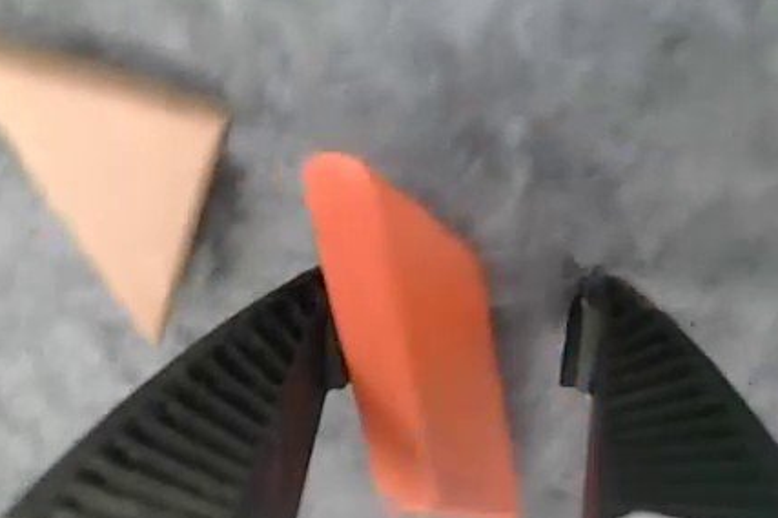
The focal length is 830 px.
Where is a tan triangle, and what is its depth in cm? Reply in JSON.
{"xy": [90, 161], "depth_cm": 10.4}
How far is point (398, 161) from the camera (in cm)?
11.3
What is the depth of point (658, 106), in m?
0.111
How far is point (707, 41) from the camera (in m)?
0.107
